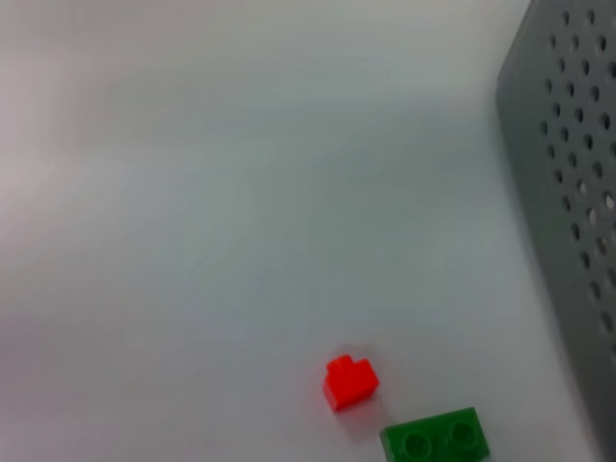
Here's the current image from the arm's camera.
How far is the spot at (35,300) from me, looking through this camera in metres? 0.212
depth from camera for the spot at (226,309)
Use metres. 0.214
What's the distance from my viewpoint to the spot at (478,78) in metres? 0.273
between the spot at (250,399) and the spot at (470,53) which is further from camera spot at (470,53)
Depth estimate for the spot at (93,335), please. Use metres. 0.207
